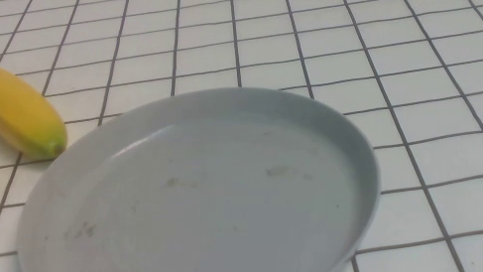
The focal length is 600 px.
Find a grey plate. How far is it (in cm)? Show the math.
Pixel: (190, 212)
Edges: (18, 253), (379, 181)
Apparent size = sqrt((379 - 18)**2 + (253 - 181)**2) = 368 px
Physical size ~ 18.9 cm
Distance = focal length * physical size / apparent size = 600 * 18.9 / 368 = 30.8 cm
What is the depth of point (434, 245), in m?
0.31
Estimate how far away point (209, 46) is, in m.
0.49
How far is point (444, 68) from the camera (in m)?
0.44
